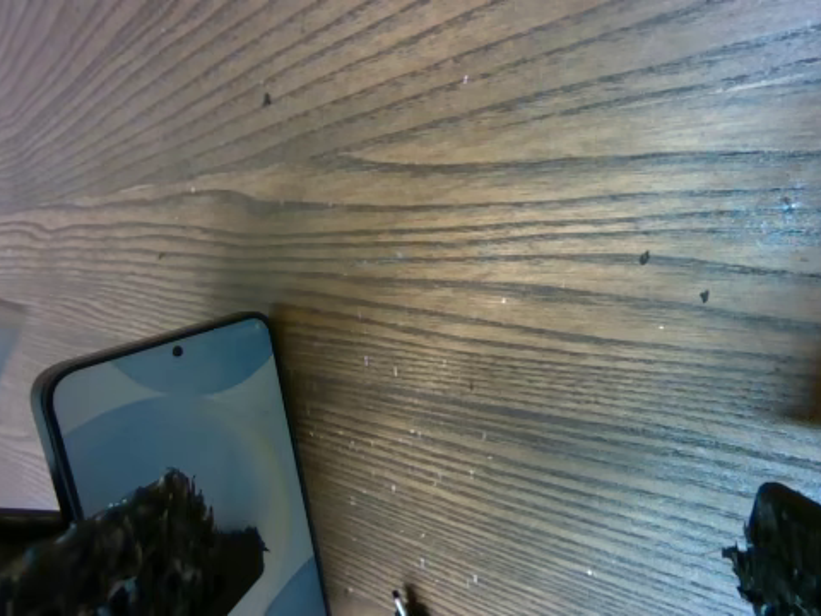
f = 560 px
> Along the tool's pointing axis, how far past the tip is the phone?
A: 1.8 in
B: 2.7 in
B
